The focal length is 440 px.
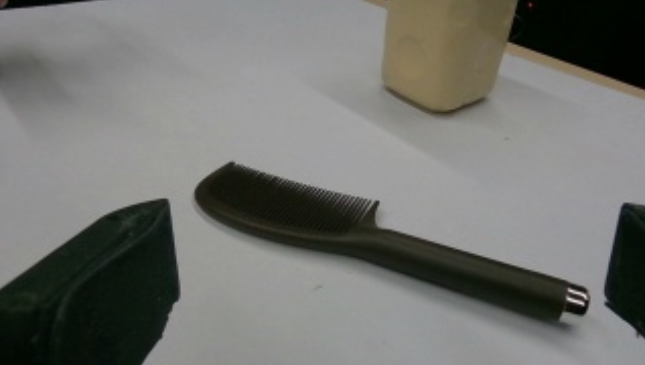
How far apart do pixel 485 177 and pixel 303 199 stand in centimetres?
12.6

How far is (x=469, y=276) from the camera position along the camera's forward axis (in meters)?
0.20

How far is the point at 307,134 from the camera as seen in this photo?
329 mm

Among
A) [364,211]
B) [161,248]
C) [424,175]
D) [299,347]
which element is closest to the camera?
[161,248]

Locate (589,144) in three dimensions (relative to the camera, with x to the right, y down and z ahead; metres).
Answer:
(0.207, -0.029, 0.328)

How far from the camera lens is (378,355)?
18.5 centimetres

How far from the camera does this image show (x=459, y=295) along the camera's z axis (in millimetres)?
211

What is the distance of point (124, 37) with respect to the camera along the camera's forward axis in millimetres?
475

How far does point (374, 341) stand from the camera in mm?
191

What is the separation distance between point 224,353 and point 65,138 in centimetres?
21.3

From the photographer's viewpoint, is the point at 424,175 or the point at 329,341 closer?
the point at 329,341

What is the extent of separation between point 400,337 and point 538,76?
35.3 centimetres

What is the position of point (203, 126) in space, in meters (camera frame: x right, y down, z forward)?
(-0.087, -0.041, 0.334)

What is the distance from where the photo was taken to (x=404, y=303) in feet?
0.68

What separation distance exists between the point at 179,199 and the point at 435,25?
8.53 inches

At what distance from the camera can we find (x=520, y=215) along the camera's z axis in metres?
0.26

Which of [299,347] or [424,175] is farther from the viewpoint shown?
[424,175]

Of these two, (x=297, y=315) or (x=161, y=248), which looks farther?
(x=297, y=315)

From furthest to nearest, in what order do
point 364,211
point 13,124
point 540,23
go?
point 540,23 → point 13,124 → point 364,211

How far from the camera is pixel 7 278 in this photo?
0.22 metres

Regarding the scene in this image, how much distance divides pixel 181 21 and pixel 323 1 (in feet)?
0.67

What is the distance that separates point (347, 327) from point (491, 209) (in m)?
0.12

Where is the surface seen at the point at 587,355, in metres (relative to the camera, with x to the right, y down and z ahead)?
(0.117, 0.076, 0.185)
